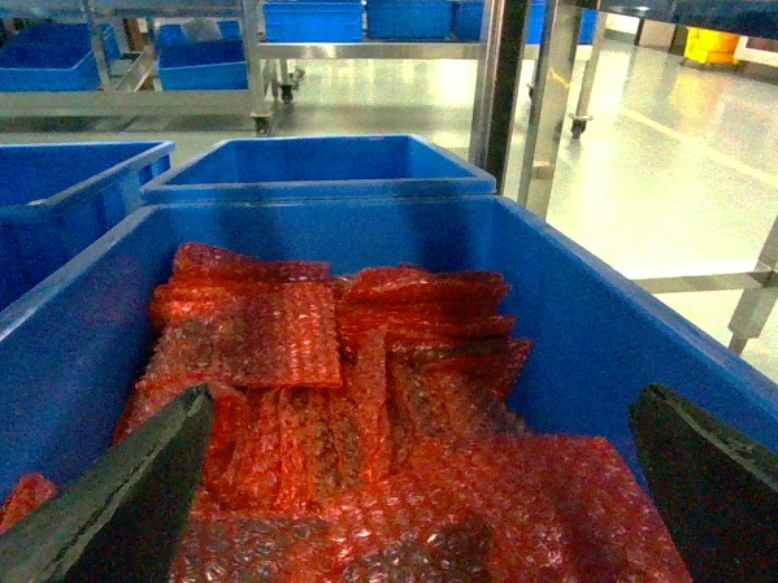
Query: what sideways move puts the gripper in line with the red bubble-wrap bags seen at (337, 400)? Reply in plain English.
Result: 3.5 centimeters to the left to line up with the red bubble-wrap bags seen at (337, 400).
Query: Give the up/down error between the gripper's forward axis and the red bubble-wrap bags seen at (337, 400), measured in the wrist camera view. Tell me briefly.
Result: A correction of 16.9 centimeters down.
Query: How far does the hand need to go straight ahead to be even with the red bubble-wrap bags seen at (337, 400)? Answer in a sentence.
Result: The red bubble-wrap bags seen at (337, 400) are 18.1 centimeters ahead.
